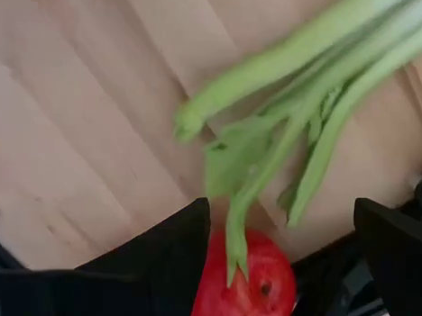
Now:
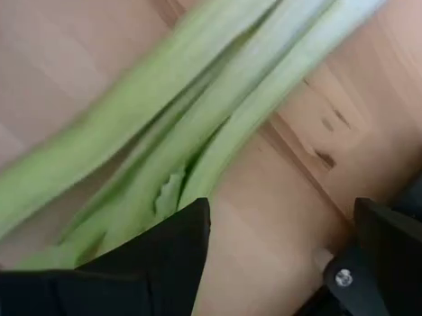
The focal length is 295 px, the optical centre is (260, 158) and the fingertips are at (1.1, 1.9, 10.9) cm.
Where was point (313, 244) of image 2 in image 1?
[410, 168]
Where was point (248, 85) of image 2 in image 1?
[404, 33]
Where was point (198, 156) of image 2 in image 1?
[353, 80]
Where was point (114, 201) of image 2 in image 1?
[294, 97]
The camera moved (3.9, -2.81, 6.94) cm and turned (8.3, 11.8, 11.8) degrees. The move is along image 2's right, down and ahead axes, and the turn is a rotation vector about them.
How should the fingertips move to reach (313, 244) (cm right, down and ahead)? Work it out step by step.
Same point in image 1: (410, 168)
Lens distortion: small
Corrected for the turn = (410, 168) rotated by (-8.3, -11.8, -11.8) degrees = (344, 186)
Shift in y = 186 - 244 = -58 px
Pixels from centre = 186 - 158 = 28 px
Depth = (focal length × move down - pixels from centre × move ahead) / shift = (295 × (-2.81) - 28 × 6.94) / (-58) = (-828.95 - 194.32) / (-58) = -1023.27 / (-58) = 17.6 cm
Right of the camera = (x - centre x) × depth / focal length = (313 - 260) × 17.6 / 295 = 3.2 cm
Down from the camera = (y - centre y) × depth / focal length = (244 - 158) × 17.6 / 295 = 5.1 cm
From the fingertips = (right, down, depth) - fingertips = (3.2, 5.1, 17.6) - (1.1, 1.9, 10.9) = (2.1, 3.2, 6.7) cm
Between the fingers? no
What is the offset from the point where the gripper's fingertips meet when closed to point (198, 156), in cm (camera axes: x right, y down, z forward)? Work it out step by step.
Same point in image 1: (353, 80)
Lens distortion: small
Corrected for the turn = (353, 80) rotated by (-8.3, -11.8, -11.8) degrees = (276, 116)
Shift in x = 276 - 198 = 78 px
Pixels from centre = 276 - 260 = 16 px
Depth = (focal length × move right - pixels from centre × move ahead) / shift = (295 × 3.9 - 16 × 6.94) / 78 = (1150.5 - 111.04) / 78 = 1039.46 / 78 = 13.3 cm
Right of the camera = (x - centre x) × depth / focal length = (198 - 260) × 13.3 / 295 = -2.8 cm
Down from the camera = (y - centre y) × depth / focal length = (156 - 158) × 13.3 / 295 = -0.1 cm
From the fingertips = (right, down, depth) - fingertips = (-2.8, -0.1, 13.3) - (1.1, 1.9, 10.9) = (-3.9, -2.0, 2.4) cm
Between the fingers? no
